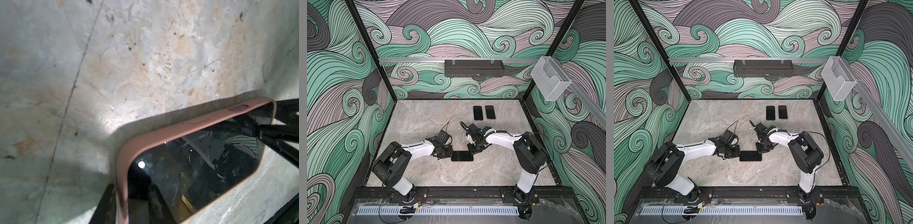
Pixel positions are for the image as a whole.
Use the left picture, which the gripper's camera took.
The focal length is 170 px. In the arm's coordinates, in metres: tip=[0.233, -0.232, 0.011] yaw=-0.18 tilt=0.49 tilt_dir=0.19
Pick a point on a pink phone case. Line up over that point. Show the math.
Pink phone case: pixel (179, 130)
Going straight down, the gripper lands at: (128, 193)
Gap right in the picture: about 0.032 m
Gap up in the picture: about 0.030 m
Picture right, in the arm's axes = (cos(yaw), sin(yaw)) = (cos(-0.18), sin(-0.18)) = (0.984, -0.179)
Picture up, in the arm's axes = (-sin(yaw), cos(yaw)) = (0.179, 0.984)
Move = gap right * picture right + gap up * picture up = 0.032 * (0.984, -0.179) + 0.030 * (0.179, 0.984) = (0.037, 0.024) m
Goal = tip + move = (0.233, -0.232) + (0.037, 0.024) = (0.270, -0.208) m
Length of the move = sqrt(0.037^2 + 0.024^2) = 0.044 m
Lined up already (within 0.02 m)? 0.044 >= 0.02, so no
